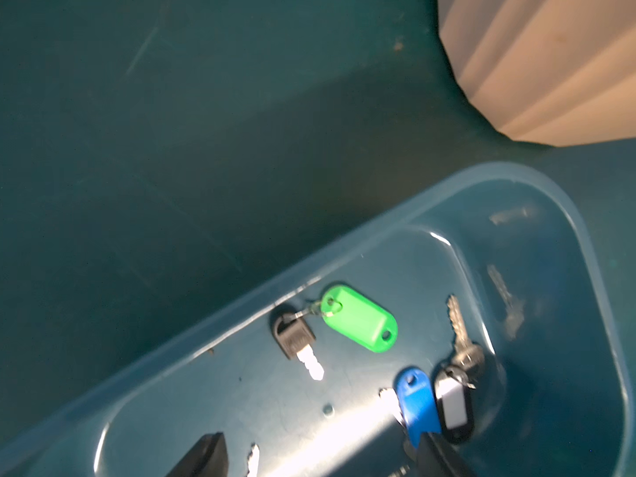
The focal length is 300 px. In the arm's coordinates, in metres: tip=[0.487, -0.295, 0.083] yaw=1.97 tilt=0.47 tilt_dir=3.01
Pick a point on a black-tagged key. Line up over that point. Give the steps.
Black-tagged key: pixel (451, 387)
Where the gripper would land: (292, 360)
Error right in the image ≈ 0.097 m
Error up in the image ≈ -0.024 m
Image right, in the arm's axes = (cos(yaw), sin(yaw)) = (cos(1.97), sin(1.97)) = (-0.389, 0.921)
Image up, in the arm's axes = (-sin(yaw), cos(yaw)) = (-0.921, -0.389)
Move = error right · image right + error up · image up = 0.097 · (-0.389, 0.921) + (-0.024) · (-0.921, -0.389) = (-0.016, 0.099) m
Goal = tip + move = (0.487, -0.295) + (-0.016, 0.099) = (0.471, -0.196) m
Length of the move = √((-0.016)² + 0.099²) = 0.100 m
Lined up before moving (within 0.02 m)? 0.100 ≥ 0.02, so no
